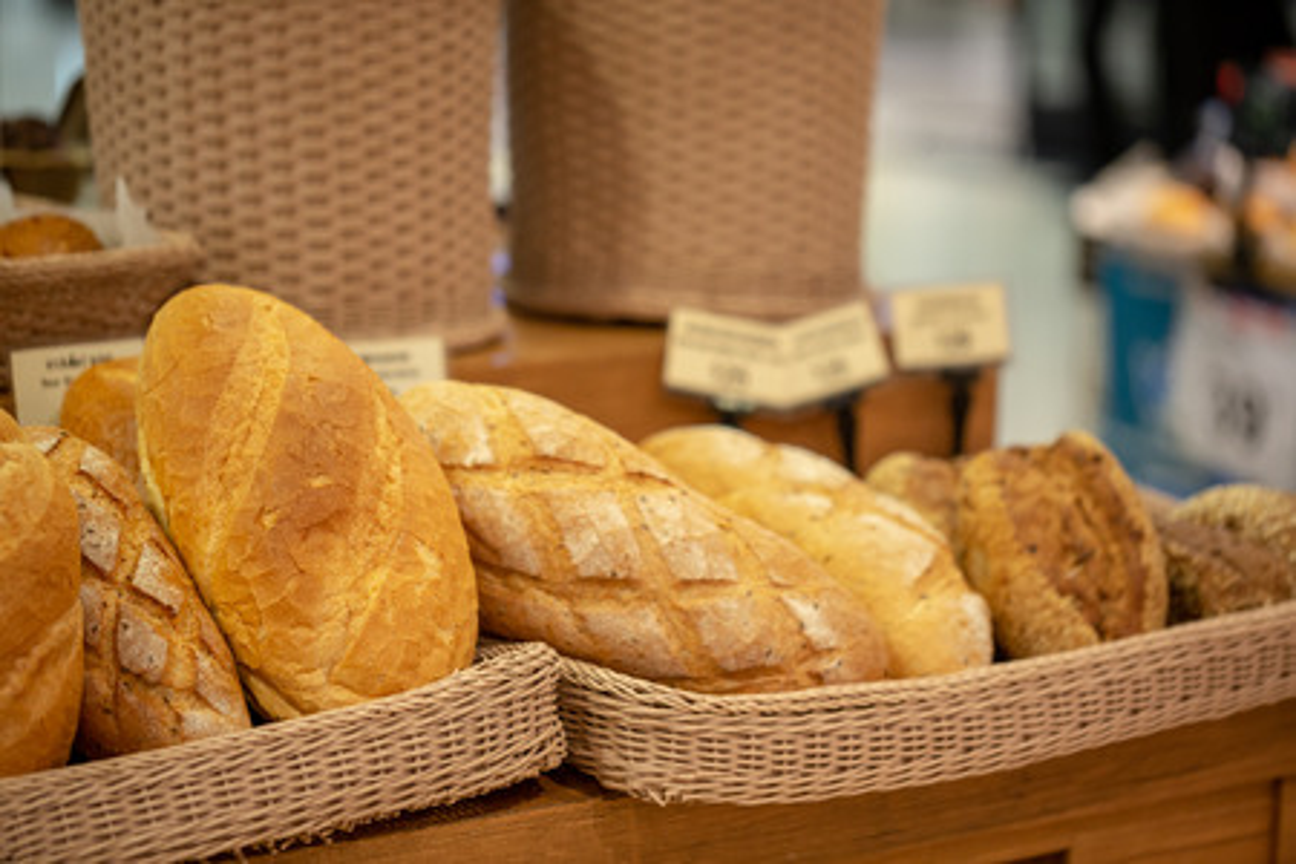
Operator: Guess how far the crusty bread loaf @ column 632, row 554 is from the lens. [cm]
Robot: ~104.2 cm.
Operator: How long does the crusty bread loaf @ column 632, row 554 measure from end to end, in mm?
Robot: ~270 mm.
